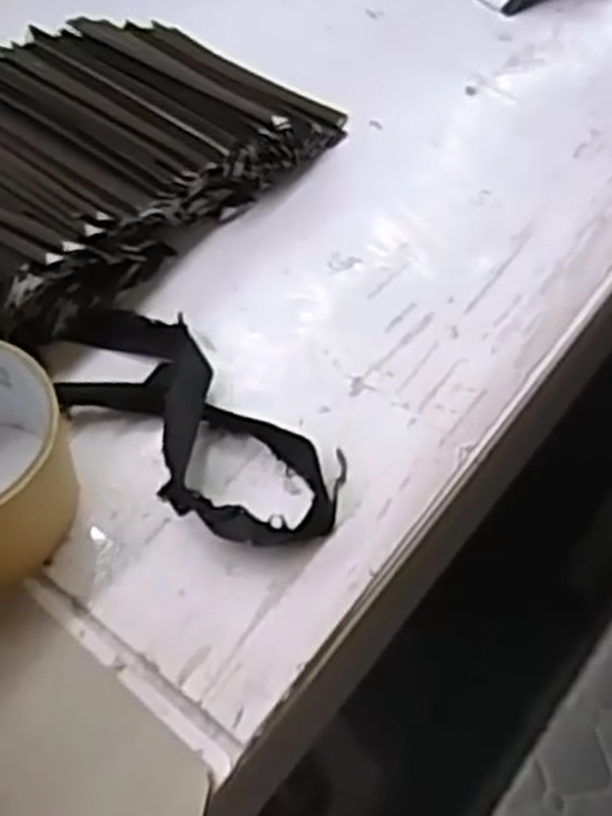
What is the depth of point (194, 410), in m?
0.421
